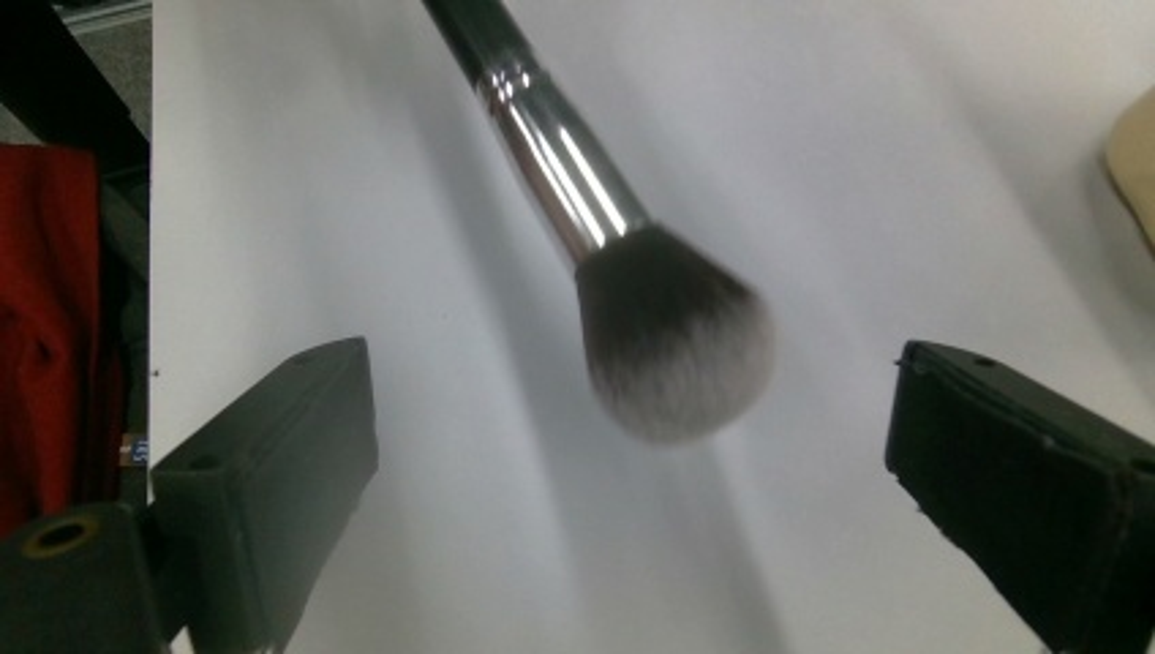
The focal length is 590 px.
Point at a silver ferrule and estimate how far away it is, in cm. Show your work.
Pixel: (587, 200)
Endpoints: (523, 175), (590, 134)
Size in pixels = √((590 − 523)² + (175 − 134)²) = 79 px
Physical size ≈ 2.8 cm
Distance = focal length × physical size ÷ size in pixels = 590 × 2.8 ÷ 79 = 20.9 cm
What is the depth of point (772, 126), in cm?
20.3
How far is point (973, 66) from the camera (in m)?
0.21
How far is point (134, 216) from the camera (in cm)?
28.6
